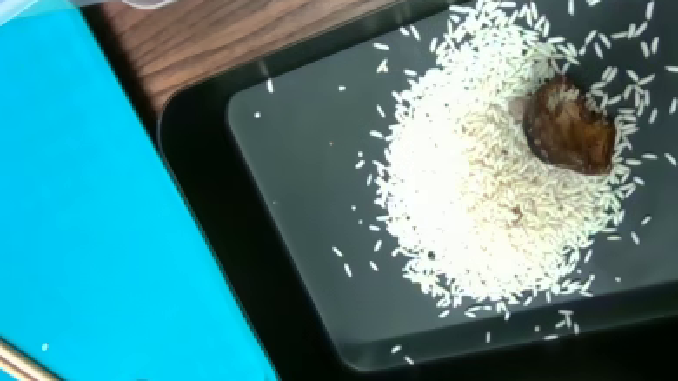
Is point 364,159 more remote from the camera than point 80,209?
no
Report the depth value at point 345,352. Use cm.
31.5
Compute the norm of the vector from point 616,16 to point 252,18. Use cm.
15.6
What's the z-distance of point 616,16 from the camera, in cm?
21.1
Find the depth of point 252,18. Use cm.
26.4
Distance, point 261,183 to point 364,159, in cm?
5.7
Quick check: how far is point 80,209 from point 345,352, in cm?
16.8
